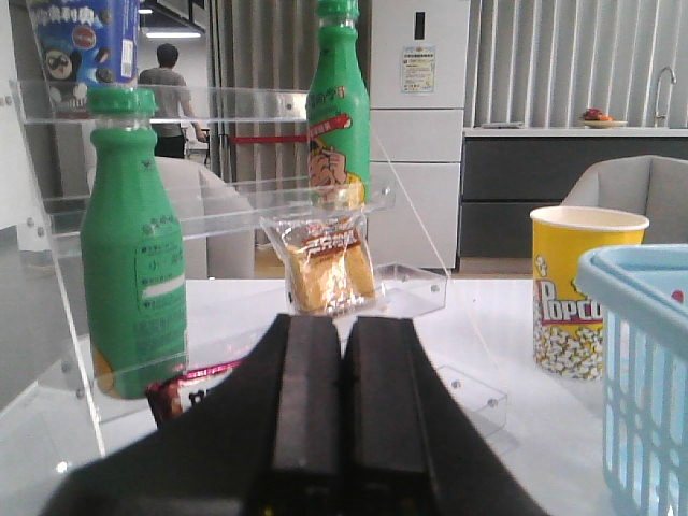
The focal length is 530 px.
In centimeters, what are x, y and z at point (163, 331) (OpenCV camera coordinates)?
(-12.5, 6.7, 36.6)

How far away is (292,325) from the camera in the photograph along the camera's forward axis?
10.8cm

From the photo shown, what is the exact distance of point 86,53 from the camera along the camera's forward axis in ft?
1.442

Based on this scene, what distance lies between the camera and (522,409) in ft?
1.766

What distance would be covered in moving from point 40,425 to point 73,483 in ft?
1.764

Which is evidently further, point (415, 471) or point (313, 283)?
point (313, 283)

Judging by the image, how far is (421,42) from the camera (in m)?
3.185

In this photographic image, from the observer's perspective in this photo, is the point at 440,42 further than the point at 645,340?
Yes

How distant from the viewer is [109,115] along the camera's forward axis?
0.333m

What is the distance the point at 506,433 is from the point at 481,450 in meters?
0.469

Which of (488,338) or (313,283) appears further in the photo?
(488,338)

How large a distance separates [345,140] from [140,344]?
0.280 metres

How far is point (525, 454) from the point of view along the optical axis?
469mm

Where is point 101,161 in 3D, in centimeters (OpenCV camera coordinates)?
(-15.7, -4.7, 34.2)

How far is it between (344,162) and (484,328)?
0.344m

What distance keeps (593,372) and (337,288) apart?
0.322 meters

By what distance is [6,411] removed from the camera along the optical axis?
0.529 m

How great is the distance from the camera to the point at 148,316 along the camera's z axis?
0.356 meters

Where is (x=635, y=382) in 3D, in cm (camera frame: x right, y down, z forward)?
(19.5, 9.9, 35.6)

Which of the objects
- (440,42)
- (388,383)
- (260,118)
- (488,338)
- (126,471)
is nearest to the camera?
(126,471)

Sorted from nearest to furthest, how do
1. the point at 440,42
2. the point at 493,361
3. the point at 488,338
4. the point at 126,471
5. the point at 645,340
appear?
the point at 126,471
the point at 645,340
the point at 493,361
the point at 488,338
the point at 440,42

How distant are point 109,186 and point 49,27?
0.183 m

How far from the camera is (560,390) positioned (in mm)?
573
